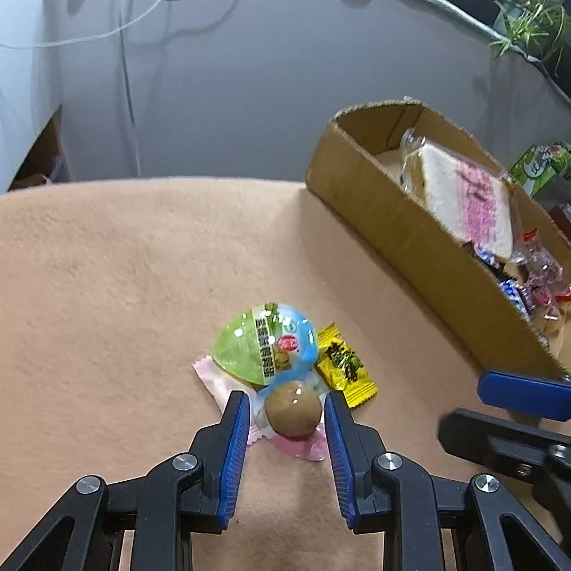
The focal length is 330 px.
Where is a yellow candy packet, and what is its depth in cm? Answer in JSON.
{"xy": [338, 362], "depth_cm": 17.1}
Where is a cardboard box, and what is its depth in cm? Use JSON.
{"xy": [353, 174], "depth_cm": 19.1}
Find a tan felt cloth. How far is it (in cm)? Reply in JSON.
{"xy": [48, 321], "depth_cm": 14.6}
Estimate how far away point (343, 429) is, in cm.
9.5
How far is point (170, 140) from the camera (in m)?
0.559
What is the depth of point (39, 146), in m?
0.438
